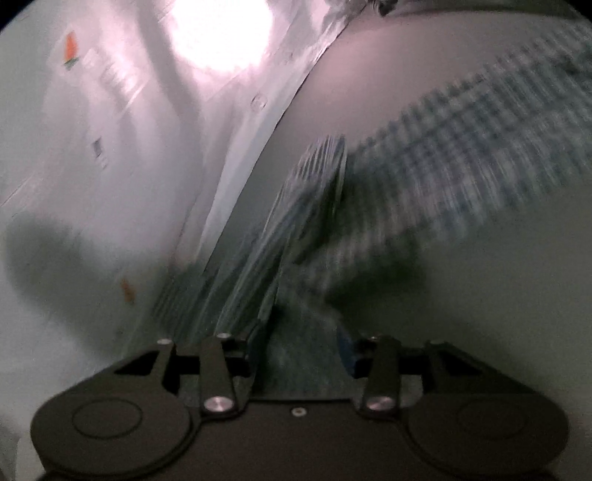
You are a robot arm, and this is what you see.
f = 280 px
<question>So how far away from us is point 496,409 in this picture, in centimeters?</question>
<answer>Depth: 4.4cm.</answer>
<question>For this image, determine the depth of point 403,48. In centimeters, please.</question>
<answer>Estimated at 26.8cm.</answer>
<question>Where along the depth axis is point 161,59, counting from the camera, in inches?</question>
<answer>It's 11.5in away.</answer>
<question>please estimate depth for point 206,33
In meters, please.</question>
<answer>0.315m, roughly.</answer>
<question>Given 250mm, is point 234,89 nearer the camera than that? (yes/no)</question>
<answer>No.</answer>
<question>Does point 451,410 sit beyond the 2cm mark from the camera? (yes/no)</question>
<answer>Yes.</answer>
